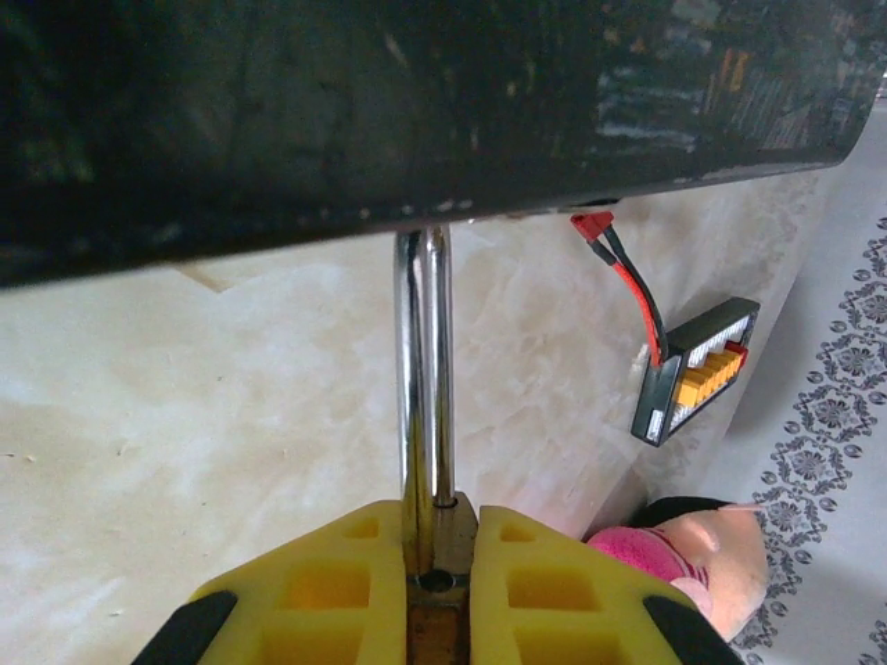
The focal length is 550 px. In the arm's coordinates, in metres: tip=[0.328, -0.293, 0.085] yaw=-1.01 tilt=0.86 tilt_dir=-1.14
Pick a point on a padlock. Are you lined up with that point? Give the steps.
Padlock: pixel (423, 374)
Spot straight below the gripper: (238, 378)
Offset right in the image ≈ -0.005 m, after correcting for the viewing angle (in raw pixels, the point is right of the landing spot)
Offset up in the image ≈ 0.036 m
Image right, in the arm's axes = (cos(yaw), sin(yaw)) = (cos(-1.01), sin(-1.01)) = (0.532, -0.847)
Image up, in the arm's axes = (-sin(yaw), cos(yaw)) = (0.847, 0.532)
Move = offset right × image right + offset up × image up = -0.005 × (0.532, -0.847) + 0.036 × (0.847, 0.532) = (0.028, 0.023) m
Goal = tip + move = (0.328, -0.293) + (0.028, 0.023) = (0.356, -0.270) m
Distance to move = √(0.028² + 0.023²) = 0.036 m
Lined up (within 0.02 m)? 0.036 ≥ 0.02, so no
